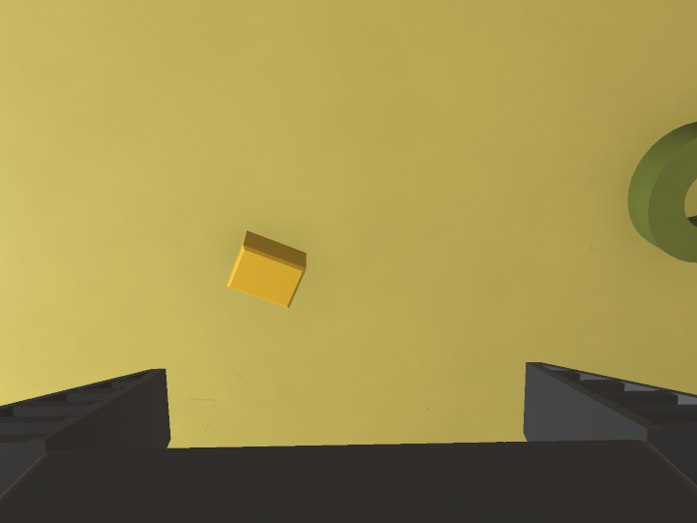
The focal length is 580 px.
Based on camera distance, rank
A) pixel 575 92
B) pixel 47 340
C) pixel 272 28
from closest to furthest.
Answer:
pixel 272 28 → pixel 575 92 → pixel 47 340

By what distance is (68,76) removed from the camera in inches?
9.95

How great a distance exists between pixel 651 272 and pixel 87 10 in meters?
0.30

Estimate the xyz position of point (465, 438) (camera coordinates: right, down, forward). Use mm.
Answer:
(70, 106, 345)

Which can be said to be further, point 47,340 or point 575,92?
point 47,340

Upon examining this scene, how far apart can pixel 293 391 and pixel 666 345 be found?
0.705ft

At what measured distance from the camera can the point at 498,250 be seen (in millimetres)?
300

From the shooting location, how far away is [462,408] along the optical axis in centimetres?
33.7

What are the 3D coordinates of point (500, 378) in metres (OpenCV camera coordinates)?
(0.088, 0.067, 0.330)

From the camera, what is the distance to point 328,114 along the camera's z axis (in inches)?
10.52

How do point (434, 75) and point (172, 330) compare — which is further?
point (172, 330)

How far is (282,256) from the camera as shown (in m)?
0.27

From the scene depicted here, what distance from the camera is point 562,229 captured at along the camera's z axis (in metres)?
0.30

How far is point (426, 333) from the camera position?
12.43 inches

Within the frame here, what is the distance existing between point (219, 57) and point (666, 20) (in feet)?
0.67

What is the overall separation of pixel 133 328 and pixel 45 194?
7.9 centimetres

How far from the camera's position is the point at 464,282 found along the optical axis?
305 mm
